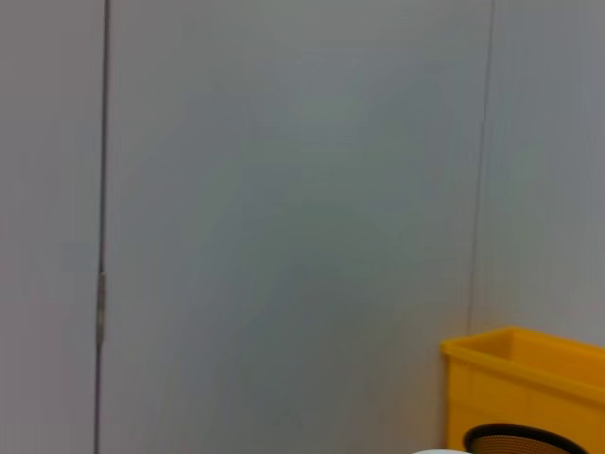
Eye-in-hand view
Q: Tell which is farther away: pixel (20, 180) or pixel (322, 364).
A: pixel (322, 364)
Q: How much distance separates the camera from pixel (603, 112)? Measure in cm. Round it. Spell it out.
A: seventy-eight centimetres
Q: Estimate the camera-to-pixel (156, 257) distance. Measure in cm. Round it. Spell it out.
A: forty centimetres
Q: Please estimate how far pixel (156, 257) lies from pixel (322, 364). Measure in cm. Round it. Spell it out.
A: eighteen centimetres
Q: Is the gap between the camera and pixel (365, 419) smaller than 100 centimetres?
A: yes
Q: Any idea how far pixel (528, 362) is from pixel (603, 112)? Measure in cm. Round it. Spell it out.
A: thirty-seven centimetres
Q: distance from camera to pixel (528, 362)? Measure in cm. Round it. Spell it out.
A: sixty-five centimetres
